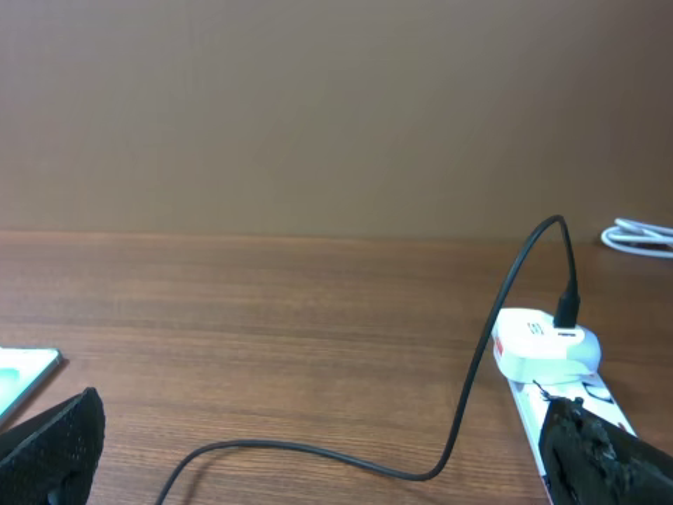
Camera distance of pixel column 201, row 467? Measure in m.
About 0.303 meters.

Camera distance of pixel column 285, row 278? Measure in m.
About 0.541 meters.

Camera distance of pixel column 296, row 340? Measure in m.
About 0.432 meters.

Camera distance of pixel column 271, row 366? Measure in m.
About 0.396 meters.

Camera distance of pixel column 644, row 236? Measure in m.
About 0.608 meters.

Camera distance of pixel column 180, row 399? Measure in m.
About 0.360 meters.

